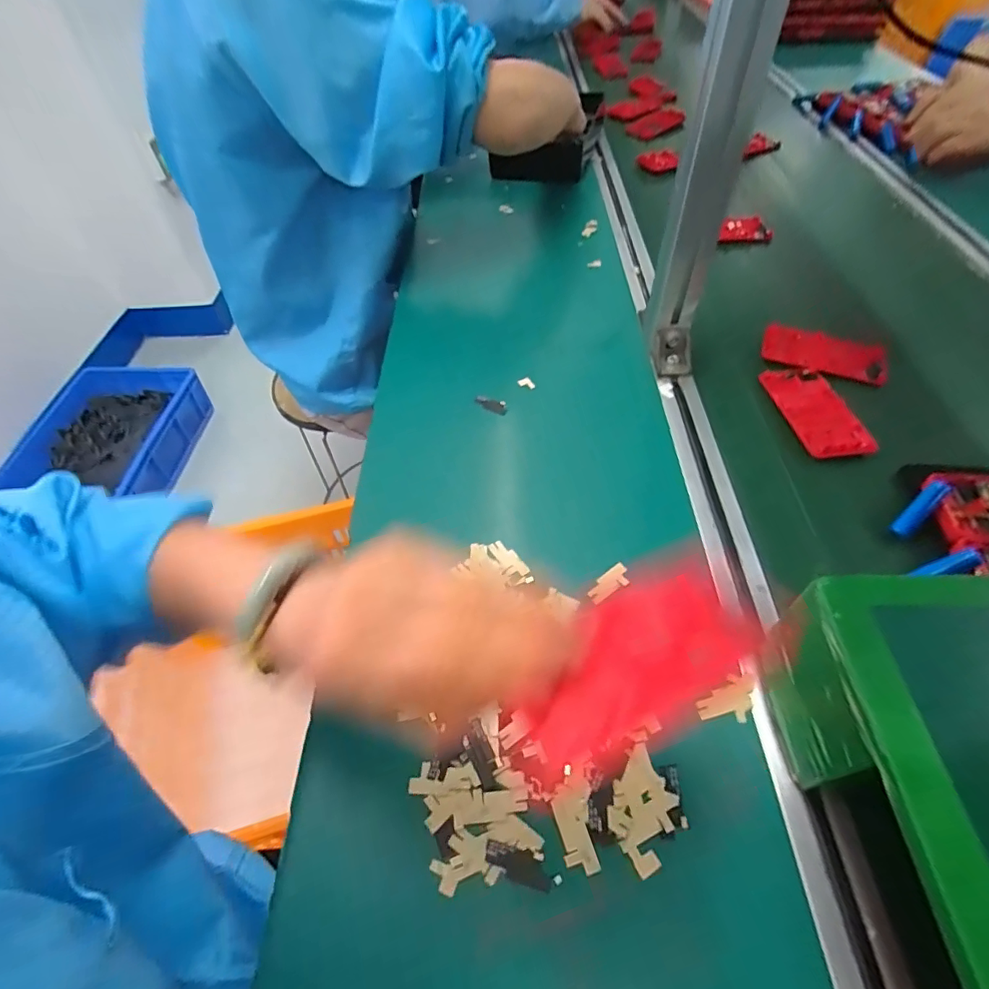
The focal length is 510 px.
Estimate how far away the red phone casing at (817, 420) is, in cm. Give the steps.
Edge pixels: (758, 375), (877, 450)
Physical span ≈ 13.7 cm
Apparent span = √((877 − 758)² + (450 − 375)²) = 141 px
Distance from the camera = focal length × physical span ÷ apparent span = 510 × 13.7 ÷ 141 = 49.6 cm
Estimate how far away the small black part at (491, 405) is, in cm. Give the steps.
Edge pixels: (475, 400), (507, 410)
Physical span ≈ 3.6 cm
Apparent span = √((507 − 475)² + (410 − 400)²) = 34 px
Distance from the camera = focal length × physical span ÷ apparent span = 510 × 3.6 ÷ 34 = 54.0 cm
